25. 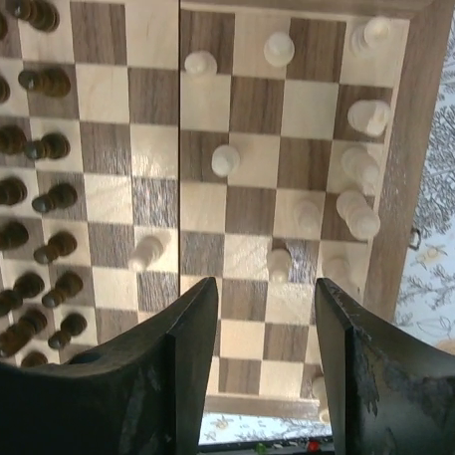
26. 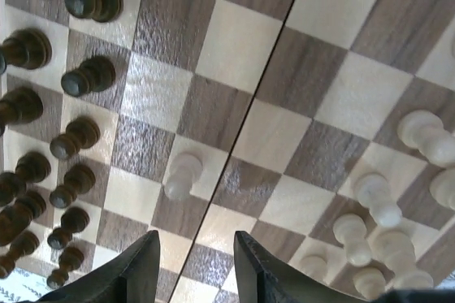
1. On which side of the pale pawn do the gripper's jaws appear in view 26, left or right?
left
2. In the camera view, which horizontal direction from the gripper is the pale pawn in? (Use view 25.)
right
